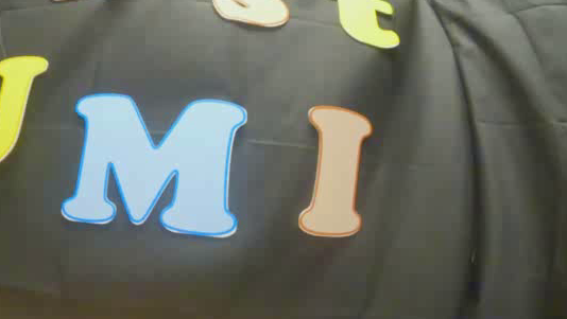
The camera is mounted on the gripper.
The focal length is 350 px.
more distant: pixel [131, 235] or pixel [233, 125] - pixel [233, 125]
more distant: pixel [372, 194] or pixel [86, 87] - pixel [372, 194]
pixel [299, 153] depth - 711mm
pixel [14, 9] / pixel [86, 87] distance - 382mm
pixel [192, 81] depth - 675mm
lens-to-pixel [14, 9] distance - 591mm
point-to-point distance pixel [299, 153]–pixel [372, 194] - 196mm
